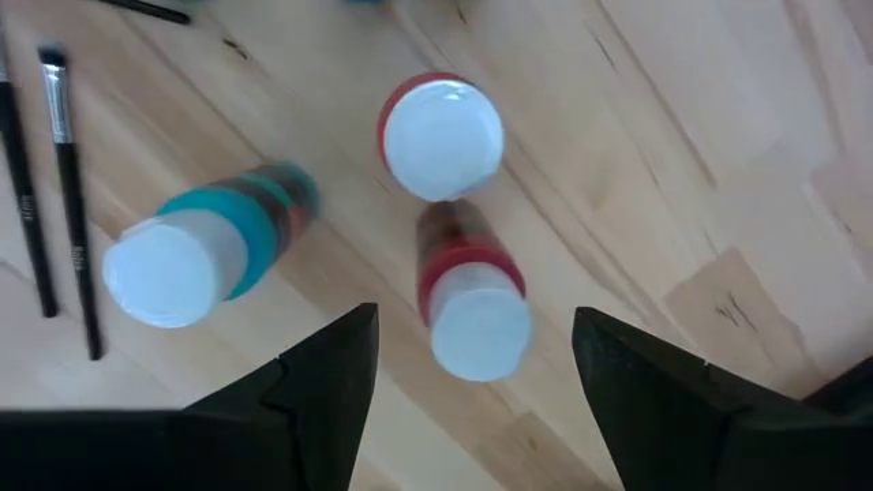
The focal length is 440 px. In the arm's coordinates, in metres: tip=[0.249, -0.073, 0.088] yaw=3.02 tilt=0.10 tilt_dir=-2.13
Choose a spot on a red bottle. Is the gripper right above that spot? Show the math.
Red bottle: pixel (474, 313)
Where the gripper would land: (479, 319)
Offset right in the image ≈ -0.002 m
Offset up in the image ≈ 0.002 m
Image right, in the arm's axes = (cos(yaw), sin(yaw)) = (cos(3.02), sin(3.02)) = (-0.993, 0.121)
Image up, in the arm's axes = (-sin(yaw), cos(yaw)) = (-0.121, -0.993)
Move = offset right · image right + offset up · image up = -0.002 · (-0.993, 0.121) + 0.002 · (-0.121, -0.993) = (0.002, -0.002) m
Goal = tip + move = (0.249, -0.073) + (0.002, -0.002) = (0.251, -0.075) m
Distance to move = √(0.002² + (-0.002)²) = 0.003 m
Lined up (within 0.02 m)? 0.003 < 0.02, so yes
